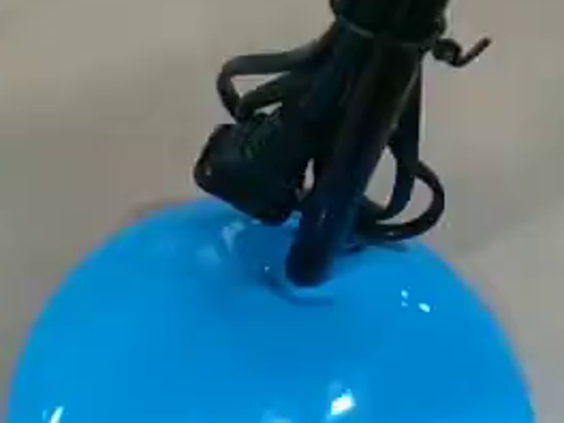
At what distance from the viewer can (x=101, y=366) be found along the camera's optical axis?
21.2 centimetres

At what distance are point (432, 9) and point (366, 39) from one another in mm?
13

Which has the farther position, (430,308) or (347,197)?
(430,308)

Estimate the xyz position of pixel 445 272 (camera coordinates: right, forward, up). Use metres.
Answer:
(0.048, 0.241, -0.018)

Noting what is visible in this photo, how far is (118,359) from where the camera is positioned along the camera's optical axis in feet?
0.701

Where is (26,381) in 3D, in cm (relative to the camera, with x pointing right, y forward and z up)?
(-6.4, 20.8, -4.3)

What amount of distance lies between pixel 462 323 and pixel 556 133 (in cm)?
9.8

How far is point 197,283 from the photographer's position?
22.6 centimetres

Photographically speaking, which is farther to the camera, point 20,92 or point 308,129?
point 20,92

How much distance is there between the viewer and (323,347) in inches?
8.80

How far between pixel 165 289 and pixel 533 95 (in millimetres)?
161

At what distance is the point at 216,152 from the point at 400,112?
0.170ft

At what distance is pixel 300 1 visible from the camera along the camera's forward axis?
1.020 feet

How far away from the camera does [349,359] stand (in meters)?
0.223

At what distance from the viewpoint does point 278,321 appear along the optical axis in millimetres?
225

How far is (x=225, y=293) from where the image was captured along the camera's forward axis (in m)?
0.226

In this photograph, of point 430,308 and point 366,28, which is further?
point 430,308
